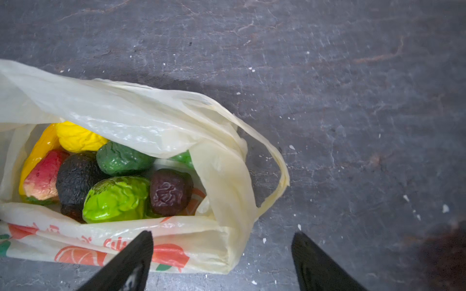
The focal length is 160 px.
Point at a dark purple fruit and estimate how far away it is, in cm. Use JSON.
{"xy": [172, 184], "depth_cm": 19.4}
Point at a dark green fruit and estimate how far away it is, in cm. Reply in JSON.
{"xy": [120, 161], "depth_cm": 20.7}
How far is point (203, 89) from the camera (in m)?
0.29
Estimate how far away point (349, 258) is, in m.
0.21
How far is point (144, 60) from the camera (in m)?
0.32
